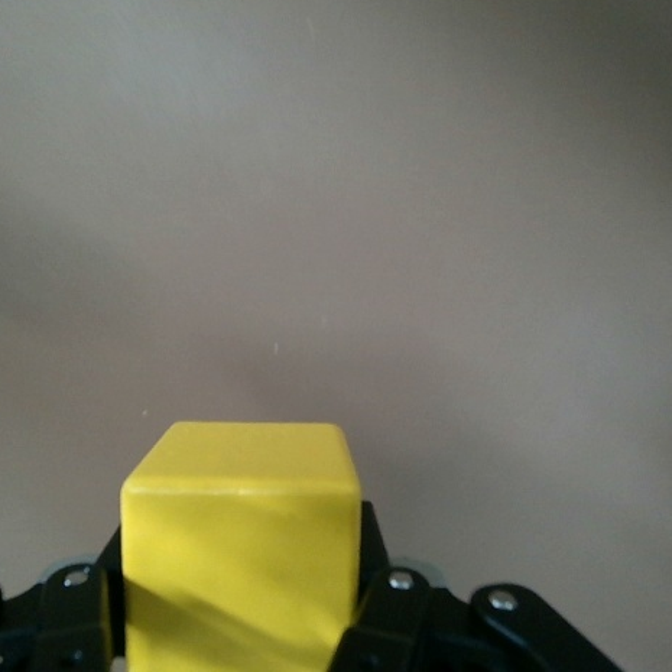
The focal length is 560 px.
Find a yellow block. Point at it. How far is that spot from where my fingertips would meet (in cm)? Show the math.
Where the fingertips would meet: pixel (257, 531), depth: about 16.4 cm
Yellow block: pixel (240, 513), depth: about 11.6 cm
Forward = object depth - fingertip depth = 11.6 - 16.4 = -4.8 cm
Right of the fingertips: about 0.0 cm
Down from the fingertips: about -2.1 cm
Straight-line distance = sqrt(forward^2 + right^2 + down^2) = sqrt((-4.8)^2 + 0.0^2 + (-2.1)^2) = 5.2 cm
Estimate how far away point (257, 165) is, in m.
0.327
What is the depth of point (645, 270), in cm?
33.1
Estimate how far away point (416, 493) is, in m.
0.359
